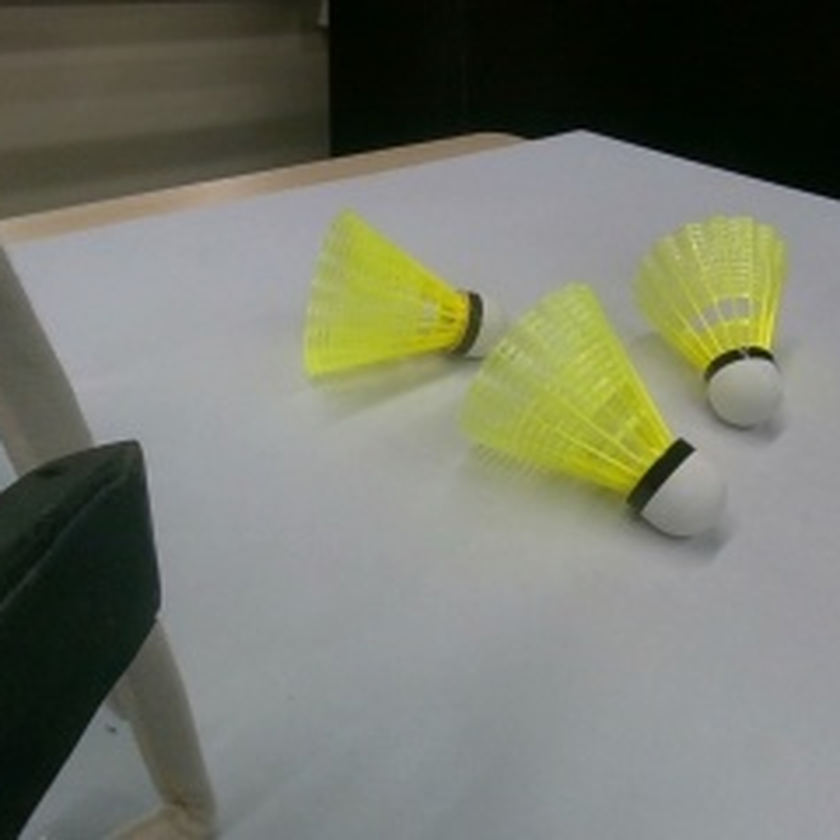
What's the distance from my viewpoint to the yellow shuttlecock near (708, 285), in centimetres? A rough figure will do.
30 centimetres
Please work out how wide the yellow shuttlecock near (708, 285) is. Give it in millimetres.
50 millimetres
